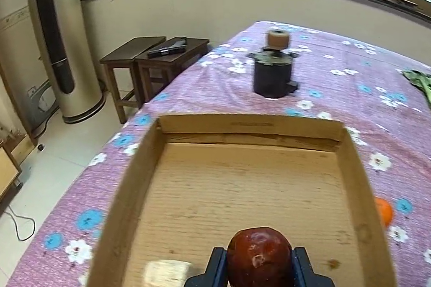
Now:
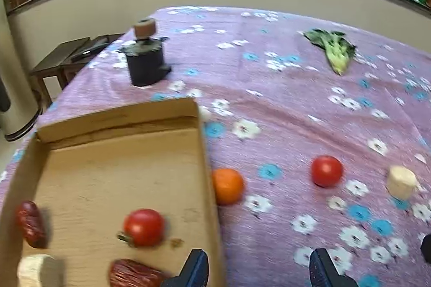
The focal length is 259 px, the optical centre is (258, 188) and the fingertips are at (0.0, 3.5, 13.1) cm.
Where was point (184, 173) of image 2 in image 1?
[332, 195]
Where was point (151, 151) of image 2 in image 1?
[295, 167]
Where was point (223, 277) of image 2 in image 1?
out of view
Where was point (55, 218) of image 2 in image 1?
[183, 219]
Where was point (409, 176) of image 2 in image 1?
out of view
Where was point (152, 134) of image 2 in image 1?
[292, 149]
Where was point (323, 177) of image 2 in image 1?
out of view
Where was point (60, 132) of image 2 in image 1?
[188, 125]
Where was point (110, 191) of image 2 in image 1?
[253, 201]
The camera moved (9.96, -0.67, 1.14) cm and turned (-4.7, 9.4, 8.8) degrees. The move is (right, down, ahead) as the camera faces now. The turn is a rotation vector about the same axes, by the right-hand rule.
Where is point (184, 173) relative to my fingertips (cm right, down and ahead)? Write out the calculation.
Match in image 1: (332, 195)
Lens distortion: small
Without the rotation = (332, 195) rotated by (4.7, -9.4, -8.8) degrees = (287, 166)
Disparity in x = 287 − 184 = 103 px
Pixels from centre = 287 − 258 = 29 px
Depth = (focal length × move right − pixels from centre × move ahead) / disparity = (259 × 9.96 − 29 × 1.14) / 103 = (2579.64 − 33.06) / 103 = 2546.58 / 103 = 24.7 cm
Right of the camera = (x − centre x) × depth / focal length = (184 − 258) × 24.7 / 259 = -7.1 cm
Down from the camera = (y − centre y) × depth / focal length = (173 − 188) × 24.7 / 259 = -1.4 cm
Offset = (right, down, depth) − fingertips = (-7.1, -1.4, 24.7) − (0.0, 3.5, 13.1) = (-7.1, -4.9, 11.6) cm
Would the fingertips close on that exact spot? no
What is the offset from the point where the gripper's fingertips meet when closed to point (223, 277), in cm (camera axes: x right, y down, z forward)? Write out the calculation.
Match in image 1: out of view, so can't triangulate
Depth ≈ 15.6 cm
Right of the camera ≈ -2.2 cm
Down from the camera ≈ 5.6 cm
Offset = (right, down, depth) − fingertips = (-2.2, 5.6, 15.6) − (0.0, 3.5, 13.1) = (-2.2, 2.1, 2.5) cm
Would the fingertips close on that exact spot? no
